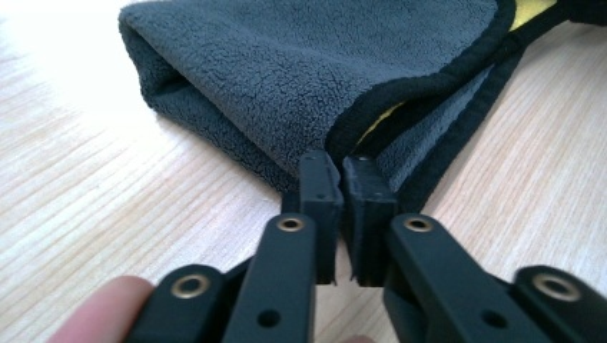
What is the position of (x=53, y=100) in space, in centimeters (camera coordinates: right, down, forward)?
(-13.4, -3.8, 16.4)

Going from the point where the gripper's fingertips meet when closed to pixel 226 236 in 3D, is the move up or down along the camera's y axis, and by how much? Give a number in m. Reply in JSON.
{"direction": "down", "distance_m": 0.018}

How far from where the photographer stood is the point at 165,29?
0.125 m

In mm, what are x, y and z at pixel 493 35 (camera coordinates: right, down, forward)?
(101, -73, 164)

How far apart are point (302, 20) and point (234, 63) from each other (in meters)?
0.063

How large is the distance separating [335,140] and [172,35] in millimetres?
81

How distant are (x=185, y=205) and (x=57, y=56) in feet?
0.457

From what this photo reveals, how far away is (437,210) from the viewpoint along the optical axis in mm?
121

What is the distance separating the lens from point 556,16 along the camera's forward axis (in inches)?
6.96

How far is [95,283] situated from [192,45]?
0.319 ft

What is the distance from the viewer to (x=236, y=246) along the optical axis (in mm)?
121

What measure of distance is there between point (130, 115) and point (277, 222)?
12.6 cm

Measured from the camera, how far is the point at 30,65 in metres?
0.180

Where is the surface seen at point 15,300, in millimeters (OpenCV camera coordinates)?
(-103, 46, 111)

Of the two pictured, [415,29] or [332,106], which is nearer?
[332,106]

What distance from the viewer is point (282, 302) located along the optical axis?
2.03 inches

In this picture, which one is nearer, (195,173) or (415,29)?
(195,173)

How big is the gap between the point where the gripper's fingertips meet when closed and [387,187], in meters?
0.034

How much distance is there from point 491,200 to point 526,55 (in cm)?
10.6

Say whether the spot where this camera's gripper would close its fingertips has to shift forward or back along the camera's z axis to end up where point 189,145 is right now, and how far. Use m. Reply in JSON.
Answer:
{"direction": "forward", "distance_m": 0.033}

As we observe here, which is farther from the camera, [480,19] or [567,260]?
[480,19]

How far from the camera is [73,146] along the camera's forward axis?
148 millimetres

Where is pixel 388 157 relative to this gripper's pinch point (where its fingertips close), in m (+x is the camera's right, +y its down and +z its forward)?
(0.024, -0.013, 0.009)

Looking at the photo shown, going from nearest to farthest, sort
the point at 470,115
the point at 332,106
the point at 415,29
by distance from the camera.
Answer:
1. the point at 332,106
2. the point at 470,115
3. the point at 415,29

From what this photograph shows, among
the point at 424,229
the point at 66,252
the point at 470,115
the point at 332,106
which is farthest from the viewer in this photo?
the point at 470,115

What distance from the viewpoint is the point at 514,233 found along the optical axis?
0.399 ft

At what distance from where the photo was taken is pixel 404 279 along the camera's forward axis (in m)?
0.069
